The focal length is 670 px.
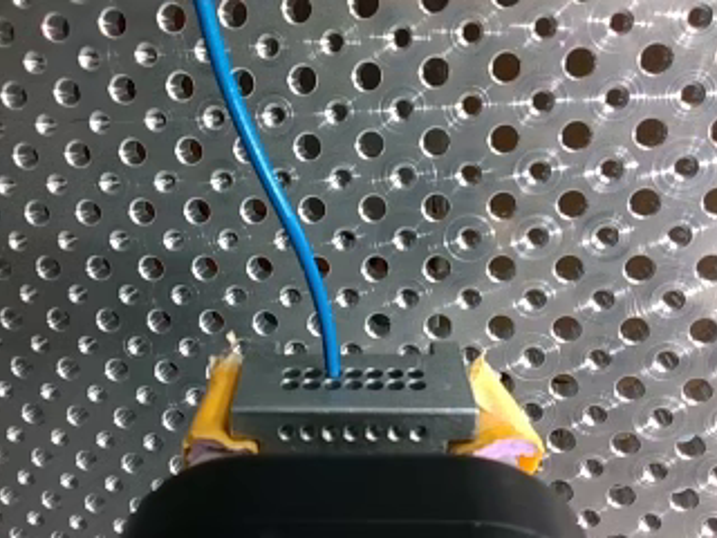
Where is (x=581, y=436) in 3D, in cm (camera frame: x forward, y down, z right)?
(22.6, 5.6, 7.4)

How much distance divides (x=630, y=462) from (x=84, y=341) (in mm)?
199

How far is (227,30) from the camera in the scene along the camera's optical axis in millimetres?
207

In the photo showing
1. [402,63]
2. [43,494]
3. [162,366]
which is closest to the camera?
[402,63]

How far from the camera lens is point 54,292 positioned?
0.246m

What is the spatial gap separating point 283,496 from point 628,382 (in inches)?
6.85

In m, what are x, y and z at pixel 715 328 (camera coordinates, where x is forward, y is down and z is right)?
(0.209, 0.018, 0.109)

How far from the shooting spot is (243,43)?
0.208 metres

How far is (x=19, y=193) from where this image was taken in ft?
0.775

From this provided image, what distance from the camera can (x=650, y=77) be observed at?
0.191m

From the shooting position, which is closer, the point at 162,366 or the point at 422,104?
the point at 422,104

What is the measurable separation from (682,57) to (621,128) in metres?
0.023

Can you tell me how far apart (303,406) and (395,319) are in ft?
0.398

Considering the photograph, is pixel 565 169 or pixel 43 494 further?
pixel 43 494

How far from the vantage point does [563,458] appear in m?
0.230

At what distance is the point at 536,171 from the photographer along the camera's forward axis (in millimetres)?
207

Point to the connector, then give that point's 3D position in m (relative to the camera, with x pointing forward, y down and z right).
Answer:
(352,402), at (0.107, 0.021, -0.001)

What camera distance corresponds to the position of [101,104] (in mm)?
222
